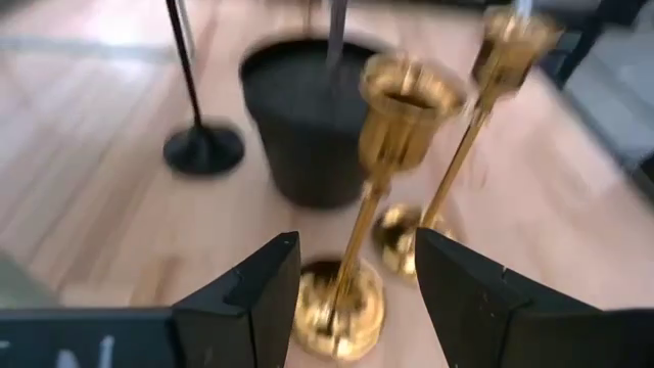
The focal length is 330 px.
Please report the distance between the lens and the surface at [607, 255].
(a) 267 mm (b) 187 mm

a

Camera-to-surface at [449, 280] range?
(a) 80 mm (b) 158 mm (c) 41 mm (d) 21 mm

a

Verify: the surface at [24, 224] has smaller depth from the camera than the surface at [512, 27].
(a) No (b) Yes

a

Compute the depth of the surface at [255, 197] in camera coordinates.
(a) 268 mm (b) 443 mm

a

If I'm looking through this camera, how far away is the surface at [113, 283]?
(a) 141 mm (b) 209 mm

b

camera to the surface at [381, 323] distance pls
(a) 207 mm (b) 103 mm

a

